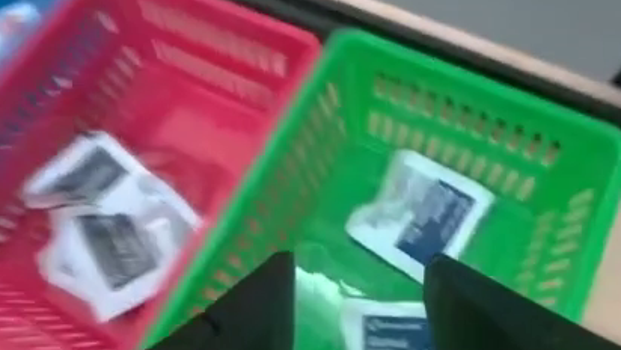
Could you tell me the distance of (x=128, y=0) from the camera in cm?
22.4

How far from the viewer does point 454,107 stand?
0.191 metres

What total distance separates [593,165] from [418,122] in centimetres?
6.7

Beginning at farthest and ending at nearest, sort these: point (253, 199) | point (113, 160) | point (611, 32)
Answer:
point (611, 32)
point (113, 160)
point (253, 199)

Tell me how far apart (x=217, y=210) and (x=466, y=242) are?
0.108 metres

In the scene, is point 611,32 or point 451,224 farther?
point 611,32

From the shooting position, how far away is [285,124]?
0.178m

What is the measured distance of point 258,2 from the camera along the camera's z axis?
0.838 ft

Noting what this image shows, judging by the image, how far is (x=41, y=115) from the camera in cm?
21.5

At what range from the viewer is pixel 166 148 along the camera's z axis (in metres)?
0.239

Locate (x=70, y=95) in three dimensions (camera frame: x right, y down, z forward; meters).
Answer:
(-0.109, -0.036, 0.224)

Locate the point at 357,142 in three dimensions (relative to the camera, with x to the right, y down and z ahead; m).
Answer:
(0.022, -0.015, 0.229)

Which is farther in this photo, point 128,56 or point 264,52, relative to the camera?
point 128,56

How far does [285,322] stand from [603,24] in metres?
1.472

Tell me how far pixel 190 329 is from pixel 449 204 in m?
0.163

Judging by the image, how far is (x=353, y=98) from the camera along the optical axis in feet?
0.686

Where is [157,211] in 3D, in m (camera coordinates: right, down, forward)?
(-0.066, 0.016, 0.213)

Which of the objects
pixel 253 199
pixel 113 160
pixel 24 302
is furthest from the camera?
pixel 113 160

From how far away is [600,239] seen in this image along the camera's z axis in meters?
0.154

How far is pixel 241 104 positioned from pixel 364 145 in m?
0.064

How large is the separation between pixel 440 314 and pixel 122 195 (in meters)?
0.164

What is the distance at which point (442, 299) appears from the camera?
0.093 metres
